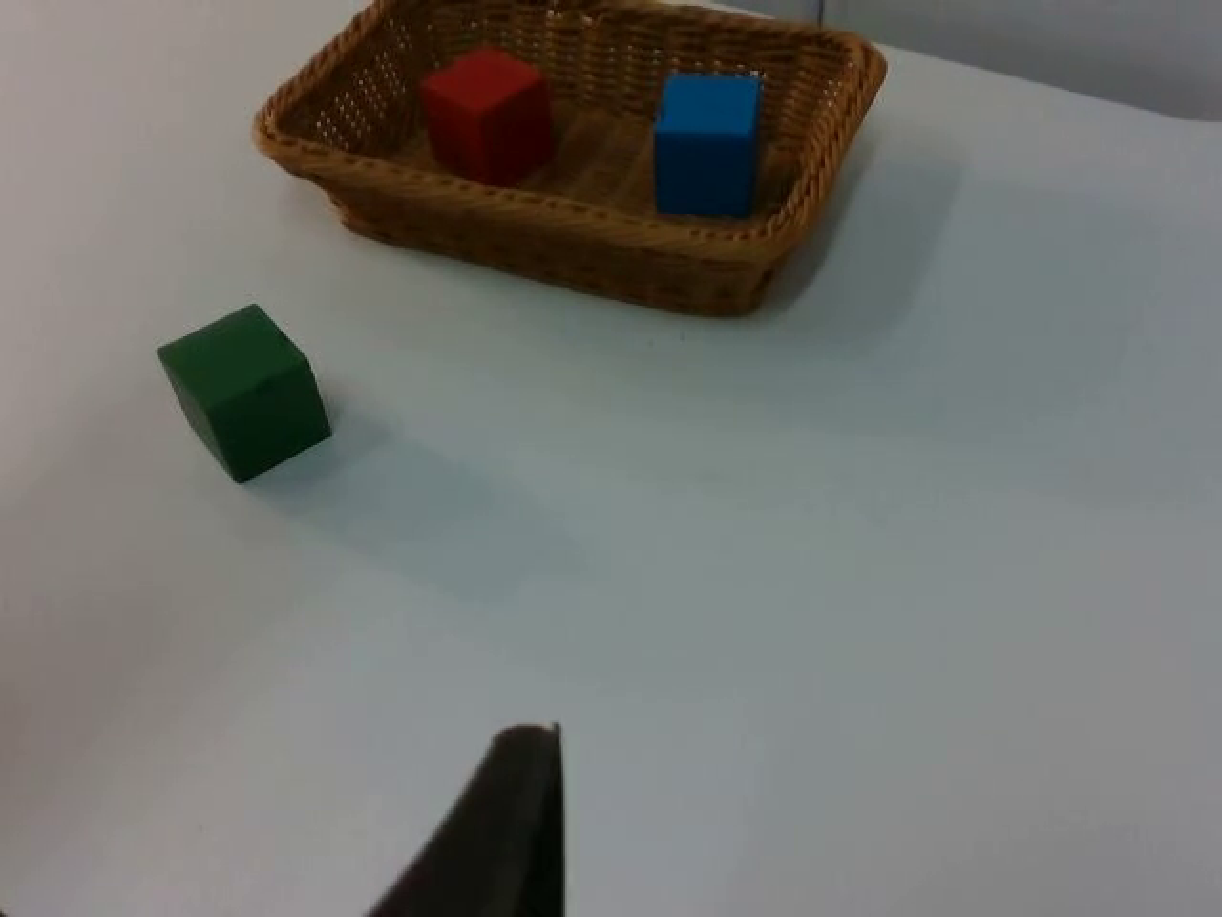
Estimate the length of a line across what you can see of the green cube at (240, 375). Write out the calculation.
True span: about 6.9 cm
Opposite edges: (214, 321), (282, 462)
Span in the image = sqrt((282 - 214)^2 + (462 - 321)^2) = 157 px
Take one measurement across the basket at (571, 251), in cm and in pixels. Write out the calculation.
True span: about 29.7 cm
Opposite edges: (277, 88), (832, 184)
Span in the image = sqrt((832 - 277)^2 + (184 - 88)^2) = 563 px
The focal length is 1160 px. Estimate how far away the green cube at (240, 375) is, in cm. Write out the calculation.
Depth = focal length * true span / span in the image = 1160 * 6.9 / 157 = 51.0 cm
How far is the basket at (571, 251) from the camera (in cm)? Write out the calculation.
Depth = focal length * true span / span in the image = 1160 * 29.7 / 563 = 61.2 cm
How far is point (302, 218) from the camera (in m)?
0.650
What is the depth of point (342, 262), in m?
0.623
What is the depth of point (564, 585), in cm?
47.9
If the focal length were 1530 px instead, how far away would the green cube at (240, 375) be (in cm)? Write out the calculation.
Depth = focal length * true span / span in the image = 1530 * 6.9 / 157 = 67.2 cm
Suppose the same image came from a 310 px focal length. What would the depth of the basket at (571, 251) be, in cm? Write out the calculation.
Depth = focal length * true span / span in the image = 310 * 29.7 / 563 = 16.4 cm
